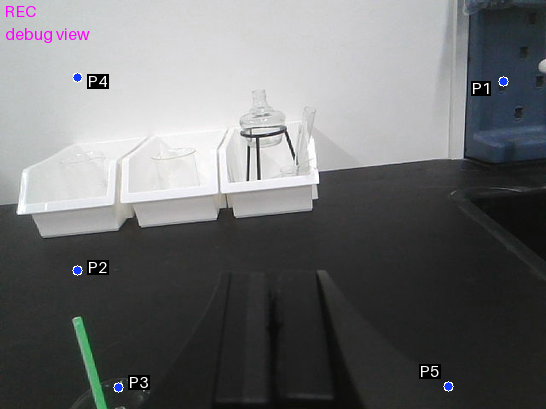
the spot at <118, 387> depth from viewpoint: 36.0 centimetres
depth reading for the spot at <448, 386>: 32.8 centimetres
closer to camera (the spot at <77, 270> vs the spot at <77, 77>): The spot at <77, 270>
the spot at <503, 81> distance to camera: 79.5 centimetres
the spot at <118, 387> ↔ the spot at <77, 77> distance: 64.5 centimetres
